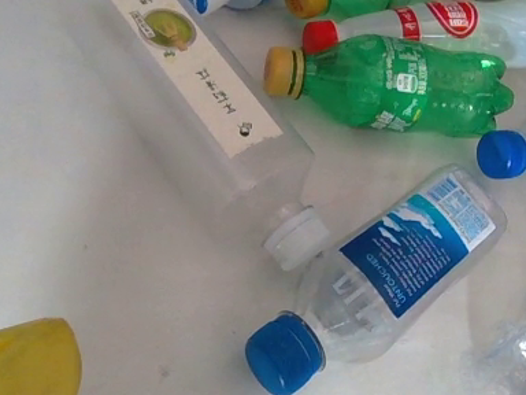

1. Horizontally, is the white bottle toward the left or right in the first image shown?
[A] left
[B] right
[B] right
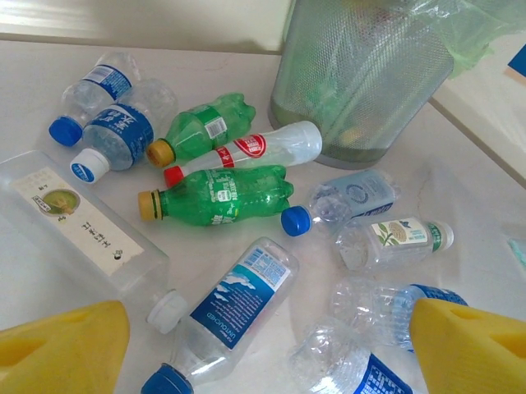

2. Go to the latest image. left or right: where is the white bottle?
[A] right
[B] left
[B] left
